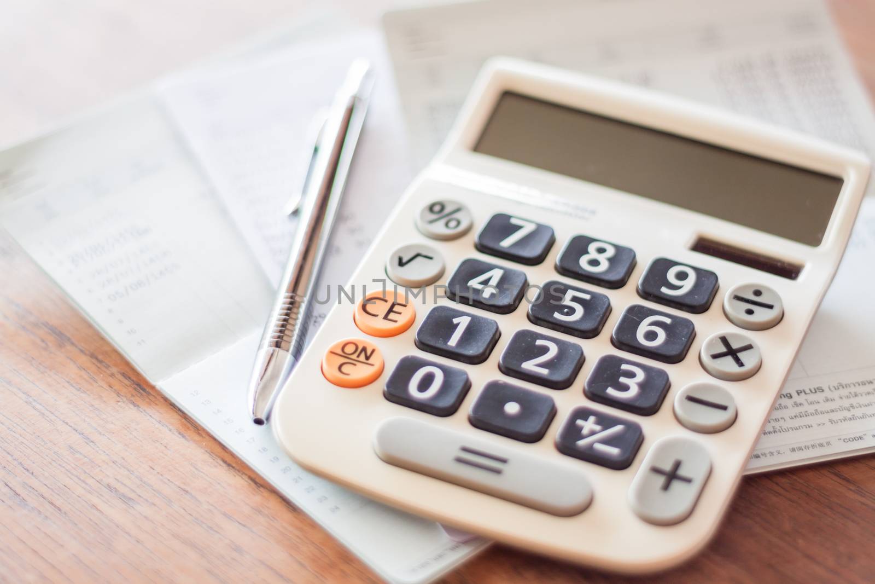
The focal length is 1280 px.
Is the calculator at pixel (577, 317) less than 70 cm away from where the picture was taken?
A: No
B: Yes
B
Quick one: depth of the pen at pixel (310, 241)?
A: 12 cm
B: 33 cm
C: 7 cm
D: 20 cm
B
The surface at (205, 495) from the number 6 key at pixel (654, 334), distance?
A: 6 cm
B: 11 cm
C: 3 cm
B
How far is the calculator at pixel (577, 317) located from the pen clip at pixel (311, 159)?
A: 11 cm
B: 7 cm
A
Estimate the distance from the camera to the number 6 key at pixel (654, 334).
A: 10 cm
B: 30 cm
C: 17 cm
B
